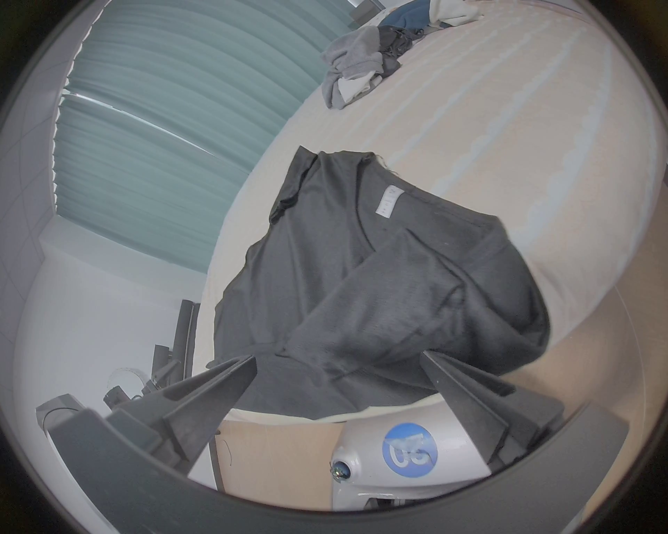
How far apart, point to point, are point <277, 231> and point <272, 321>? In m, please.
0.176 m
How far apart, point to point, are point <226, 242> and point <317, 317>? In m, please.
0.904 m
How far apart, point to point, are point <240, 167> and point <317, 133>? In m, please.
1.430 m
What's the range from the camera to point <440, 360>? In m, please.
The depth is 0.074 m.
